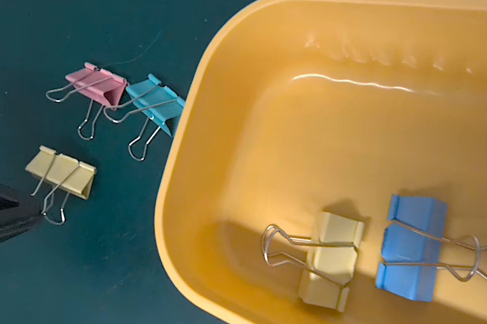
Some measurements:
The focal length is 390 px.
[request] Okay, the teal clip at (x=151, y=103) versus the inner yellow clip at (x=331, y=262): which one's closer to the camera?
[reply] The inner yellow clip.
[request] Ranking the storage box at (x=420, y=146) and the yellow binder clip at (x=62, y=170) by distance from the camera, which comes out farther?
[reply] The yellow binder clip.
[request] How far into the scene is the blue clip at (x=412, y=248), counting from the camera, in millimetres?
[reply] About 214 millimetres.
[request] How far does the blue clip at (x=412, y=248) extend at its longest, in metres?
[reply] About 0.053 metres.
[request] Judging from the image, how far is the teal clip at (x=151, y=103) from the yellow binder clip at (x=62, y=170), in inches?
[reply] About 3.7 inches.
